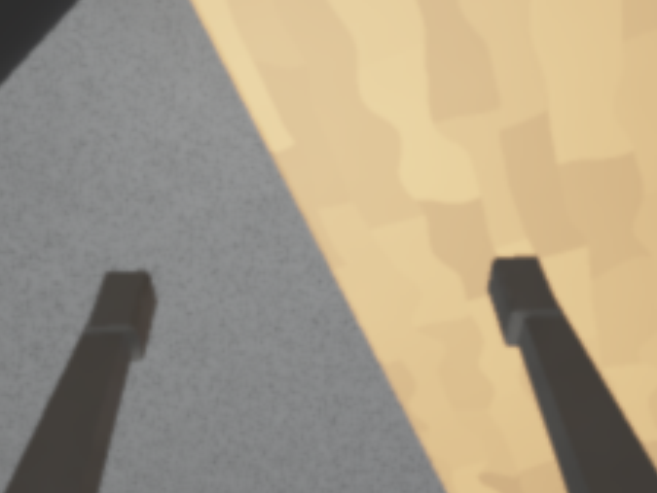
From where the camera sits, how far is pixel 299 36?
0.713 feet

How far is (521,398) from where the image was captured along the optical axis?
331mm

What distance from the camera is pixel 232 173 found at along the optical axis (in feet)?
3.227

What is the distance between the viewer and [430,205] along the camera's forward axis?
0.259 metres

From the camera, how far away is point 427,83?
0.227 metres

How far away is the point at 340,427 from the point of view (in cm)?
136.6

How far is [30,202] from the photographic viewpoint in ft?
3.342

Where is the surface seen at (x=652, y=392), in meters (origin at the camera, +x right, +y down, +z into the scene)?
(0.159, 0.072, 0.327)

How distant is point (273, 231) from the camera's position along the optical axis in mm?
1051

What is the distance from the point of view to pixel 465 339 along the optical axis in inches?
12.02
